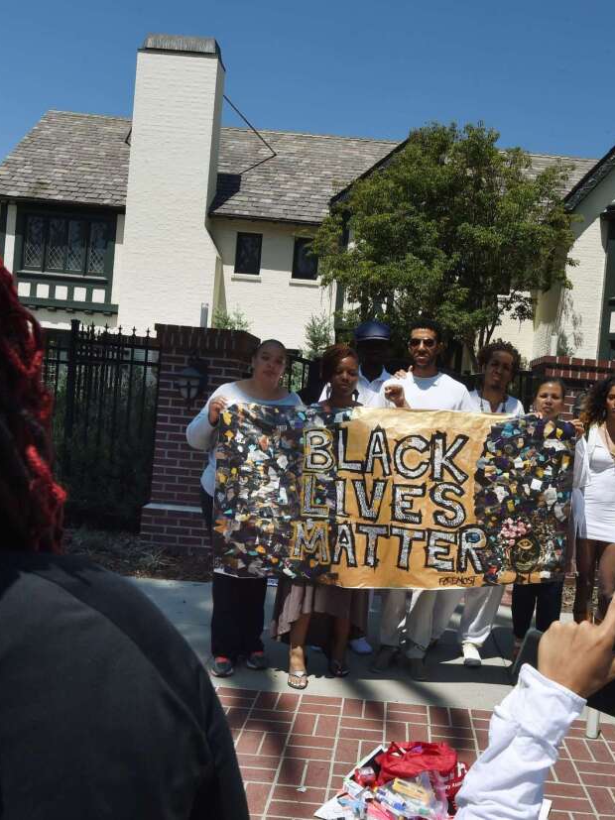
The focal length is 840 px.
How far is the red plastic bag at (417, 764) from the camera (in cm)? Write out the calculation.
Edges: (375, 756), (463, 777)
Physical size: about 36.5 cm
Size in pixels = sqrt((463 - 375)^2 + (777 - 756)^2) = 90 px
Distance from the camera = focal length * physical size / size in pixels = 840 * 36.5 / 90 = 340.7 cm
